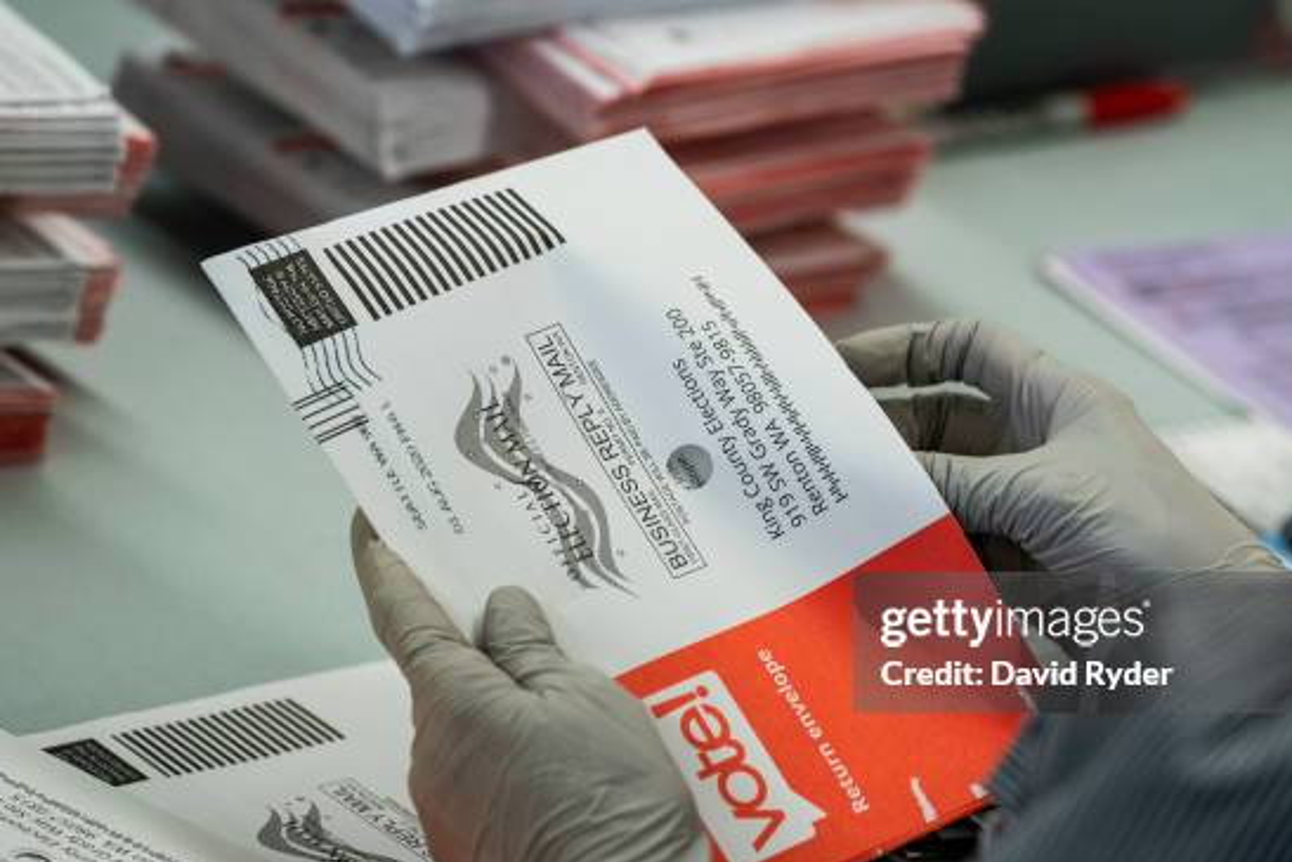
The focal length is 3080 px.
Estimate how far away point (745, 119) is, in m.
1.23
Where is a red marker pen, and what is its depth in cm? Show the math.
Position in the image: (1066, 112)
Edges: (929, 133), (1189, 95)
Span in the image = sqrt((1189 - 929)**2 + (133 - 95)**2) = 263 px
True span ~ 13.1 cm
Depth = focal length * true span / span in the image = 3080 * 13.1 / 263 = 153.4 cm
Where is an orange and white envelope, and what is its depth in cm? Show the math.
Position in the image: (631, 480)
Edges: (383, 211), (950, 813)
Span in the image = sqrt((950 - 383)**2 + (813 - 211)**2) = 827 px
True span ~ 23.0 cm
Depth = focal length * true span / span in the image = 3080 * 23.0 / 827 = 85.7 cm
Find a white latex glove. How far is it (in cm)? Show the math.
Position in the image: (1047, 459)
Edges: (844, 341), (1274, 567)
Span in the image = sqrt((1274 - 844)**2 + (567 - 341)**2) = 486 px
True span ~ 14.3 cm
Depth = focal length * true span / span in the image = 3080 * 14.3 / 486 = 90.6 cm
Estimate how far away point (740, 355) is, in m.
0.88
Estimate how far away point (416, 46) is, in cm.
117.2
